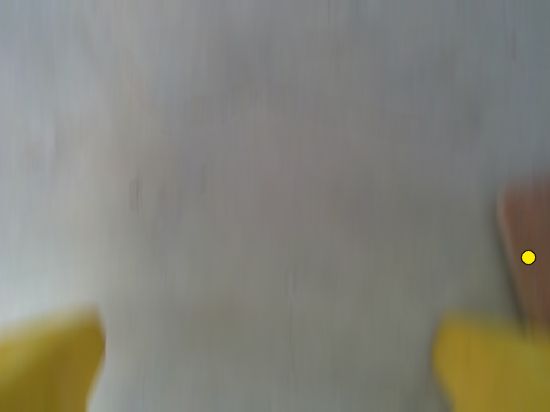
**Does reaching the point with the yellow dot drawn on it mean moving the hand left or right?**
right

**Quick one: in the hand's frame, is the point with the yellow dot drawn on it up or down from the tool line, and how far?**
2.3cm up

